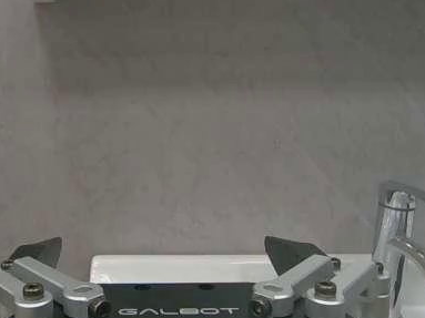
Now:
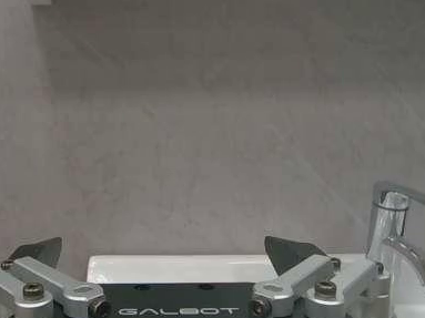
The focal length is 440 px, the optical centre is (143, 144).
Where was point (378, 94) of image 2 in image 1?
[385, 93]
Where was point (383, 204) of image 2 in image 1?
[389, 204]
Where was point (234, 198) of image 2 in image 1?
[238, 198]
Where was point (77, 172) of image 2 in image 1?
[79, 171]
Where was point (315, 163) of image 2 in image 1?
[320, 162]
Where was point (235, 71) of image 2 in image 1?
[240, 69]
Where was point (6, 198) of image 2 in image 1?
[8, 198]
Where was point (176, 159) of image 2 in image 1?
[180, 158]
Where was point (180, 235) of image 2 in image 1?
[183, 235]
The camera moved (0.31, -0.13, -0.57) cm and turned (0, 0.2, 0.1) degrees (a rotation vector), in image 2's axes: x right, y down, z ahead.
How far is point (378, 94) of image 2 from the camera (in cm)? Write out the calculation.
In image 1: (385, 93)
Lens distortion: small
Without the rotation = (385, 93) rotated by (0, -0.2, -0.1) degrees = (383, 93)
Shift in x = 383 - 378 = 5 px, too small to triangulate
Depth ≈ 61.3 cm
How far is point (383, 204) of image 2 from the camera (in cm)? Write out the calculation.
In image 1: (389, 204)
Lens distortion: small
Without the rotation = (389, 204) rotated by (0, -0.2, -0.1) degrees = (387, 203)
Shift in x = 387 - 383 = 4 px, too small to triangulate
Depth ≈ 55.3 cm
